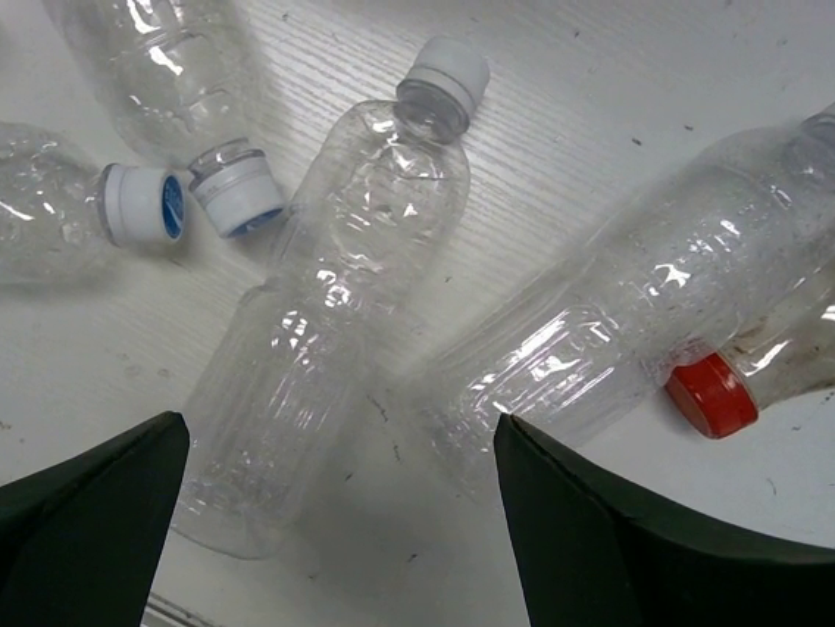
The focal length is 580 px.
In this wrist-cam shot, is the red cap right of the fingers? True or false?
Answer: true
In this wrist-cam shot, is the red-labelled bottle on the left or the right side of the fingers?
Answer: right
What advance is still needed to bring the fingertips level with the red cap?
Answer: 5.2cm
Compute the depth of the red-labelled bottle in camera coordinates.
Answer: 22.2cm
